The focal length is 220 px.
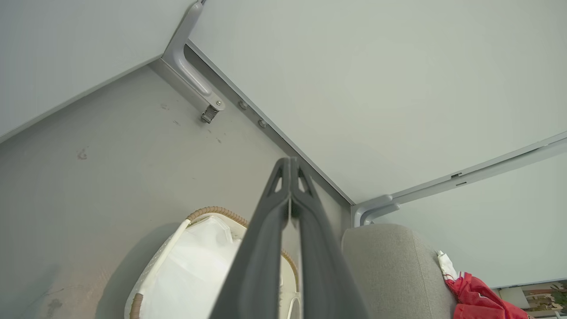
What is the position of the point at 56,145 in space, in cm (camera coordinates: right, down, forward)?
(-43.2, -1.4, 38.9)

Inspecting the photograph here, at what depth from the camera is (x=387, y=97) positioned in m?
0.642

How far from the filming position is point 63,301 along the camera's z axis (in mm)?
312

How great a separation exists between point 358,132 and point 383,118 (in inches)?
3.56

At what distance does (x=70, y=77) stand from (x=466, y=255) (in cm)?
157.8

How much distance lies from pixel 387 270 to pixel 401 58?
56.6cm

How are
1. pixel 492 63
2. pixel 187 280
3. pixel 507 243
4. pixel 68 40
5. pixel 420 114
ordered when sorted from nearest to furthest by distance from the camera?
pixel 68 40, pixel 187 280, pixel 492 63, pixel 420 114, pixel 507 243

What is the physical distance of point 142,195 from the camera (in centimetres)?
46.2

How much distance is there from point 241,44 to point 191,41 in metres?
0.165

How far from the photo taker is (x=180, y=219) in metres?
0.498

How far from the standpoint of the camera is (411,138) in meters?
0.713

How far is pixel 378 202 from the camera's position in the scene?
0.925m

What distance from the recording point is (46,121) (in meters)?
0.392

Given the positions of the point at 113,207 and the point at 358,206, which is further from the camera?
the point at 358,206

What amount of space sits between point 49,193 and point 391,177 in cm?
96.5

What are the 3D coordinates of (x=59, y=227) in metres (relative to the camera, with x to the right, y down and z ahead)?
(-0.382, 0.127, 0.347)

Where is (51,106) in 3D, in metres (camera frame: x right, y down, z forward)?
(-0.384, -0.077, 0.337)

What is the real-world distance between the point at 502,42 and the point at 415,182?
51.7cm

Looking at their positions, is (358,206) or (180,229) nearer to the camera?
(180,229)

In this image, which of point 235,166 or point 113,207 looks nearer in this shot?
point 113,207

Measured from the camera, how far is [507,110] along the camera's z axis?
58.2cm

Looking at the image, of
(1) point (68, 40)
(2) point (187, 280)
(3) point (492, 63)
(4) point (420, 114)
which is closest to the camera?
(1) point (68, 40)

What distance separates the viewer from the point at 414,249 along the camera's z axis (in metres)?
0.582
